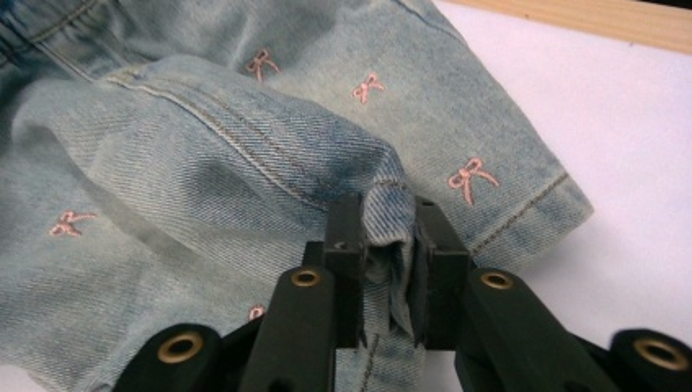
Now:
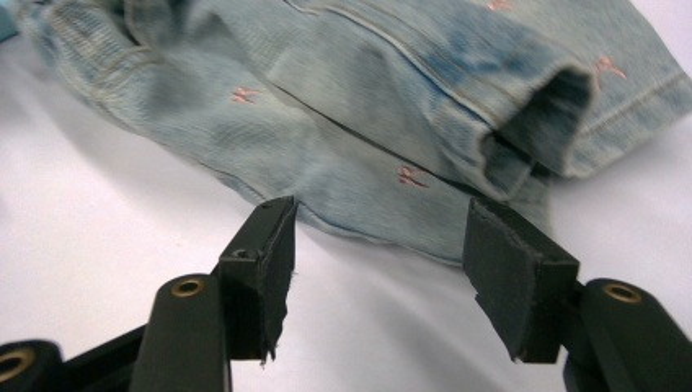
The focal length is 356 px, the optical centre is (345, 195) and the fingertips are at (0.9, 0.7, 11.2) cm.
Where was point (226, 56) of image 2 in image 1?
[59, 168]
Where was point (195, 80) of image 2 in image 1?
[12, 207]
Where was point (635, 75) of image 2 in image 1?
[508, 183]
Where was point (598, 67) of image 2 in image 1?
[469, 173]
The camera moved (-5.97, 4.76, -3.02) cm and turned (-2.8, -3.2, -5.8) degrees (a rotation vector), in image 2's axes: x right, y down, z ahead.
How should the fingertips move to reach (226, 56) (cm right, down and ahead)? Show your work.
Match in image 1: (59, 168)
Lens distortion: small
Corrected for the turn = (59, 168) rotated by (2.8, 3.2, 5.8) degrees = (93, 125)
Shift in x = 93 - 226 = -133 px
Pixels from centre = 93 - 345 = -252 px
Depth = (focal length × move right - pixels from centre × move ahead) / shift = (356 × (-5.97) - (-252) × (-3.02)) / (-133) = (-2125.32 - 761.04) / (-133) = -2886.36 / (-133) = 21.7 cm
Right of the camera = (x - centre x) × depth / focal length = (226 - 345) × 21.7 / 356 = -7.3 cm
Down from the camera = (y - centre y) × depth / focal length = (56 - 195) × 21.7 / 356 = -8.5 cm
From the fingertips = (right, down, depth) - fingertips = (-7.3, -8.5, 21.7) - (0.9, 0.7, 11.2) = (-8.2, -9.2, 10.5) cm
Is that point where the fingertips would close? no
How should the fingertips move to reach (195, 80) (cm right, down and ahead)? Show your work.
Match in image 1: (12, 207)
Lens distortion: small
Corrected for the turn = (12, 207) rotated by (2.8, 3.2, 5.8) degrees = (48, 158)
Shift in x = 48 - 195 = -147 px
Pixels from centre = 48 - 345 = -297 px
Depth = (focal length × move right - pixels from centre × move ahead) / shift = (356 × (-5.97) - (-297) × (-3.02)) / (-147) = (-2125.32 - 896.94) / (-147) = -3022.26 / (-147) = 20.6 cm
Right of the camera = (x - centre x) × depth / focal length = (195 - 345) × 20.6 / 356 = -8.7 cm
Down from the camera = (y - centre y) × depth / focal length = (80 - 195) × 20.6 / 356 = -6.7 cm
From the fingertips = (right, down, depth) - fingertips = (-8.7, -6.7, 20.6) - (0.9, 0.7, 11.2) = (-9.6, -7.4, 9.4) cm
Is that point where the fingertips would close? no
